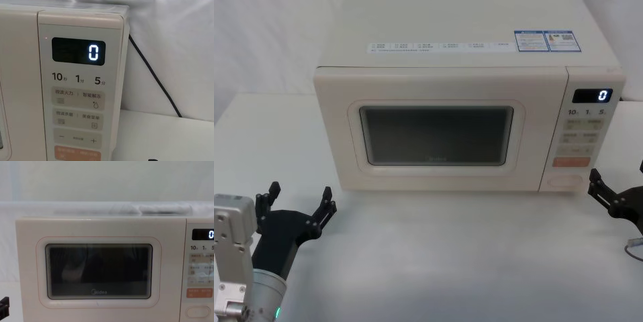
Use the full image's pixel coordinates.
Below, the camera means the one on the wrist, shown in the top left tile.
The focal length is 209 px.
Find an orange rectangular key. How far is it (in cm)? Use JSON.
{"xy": [77, 157], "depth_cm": 26.8}
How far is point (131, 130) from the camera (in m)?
0.471
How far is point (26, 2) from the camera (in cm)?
46.2
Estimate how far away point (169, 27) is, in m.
0.440
